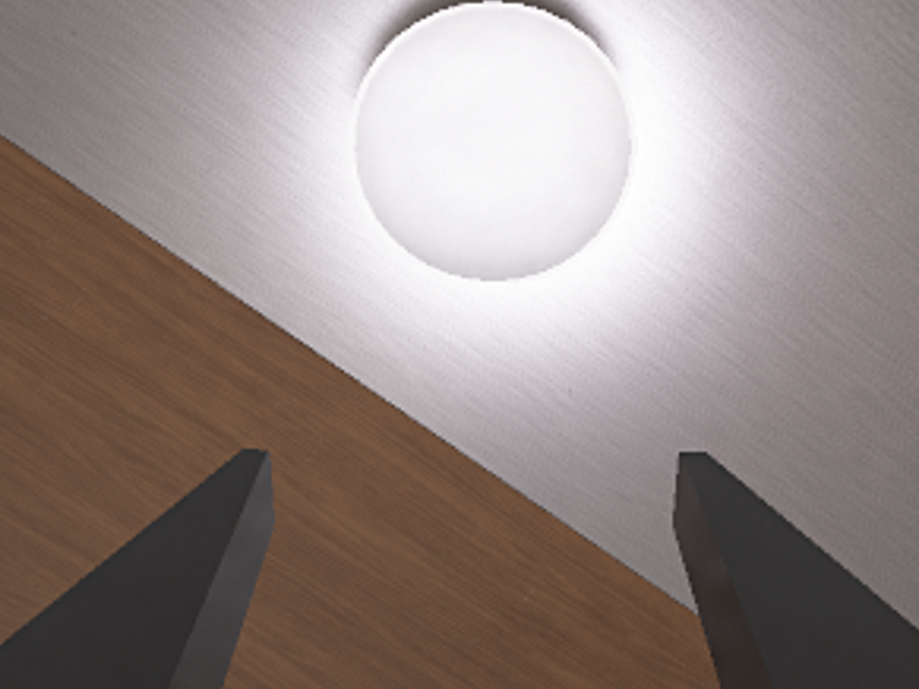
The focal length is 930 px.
Relative to the hand, does the surface at (907, 358) fall on the left or right? Answer in JSON.
Answer: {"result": "right"}
Robot, is the bowl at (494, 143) under 0.2 meters from your finger tips? Answer in JSON.
Answer: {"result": false}
How far in the gripper's pointing direction does the surface at (841, 181) lie beyond the fingertips? Measure in meters. Answer in JSON.
Answer: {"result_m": 0.329}
Is the surface at (841, 181) leftwards compared to the claw? Answer in JSON.
Answer: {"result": false}
Quick check: fingertips to the surface at (907, 358), along the approach axis, how far? Measure in meters. Answer in JSON.
Answer: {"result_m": 0.323}
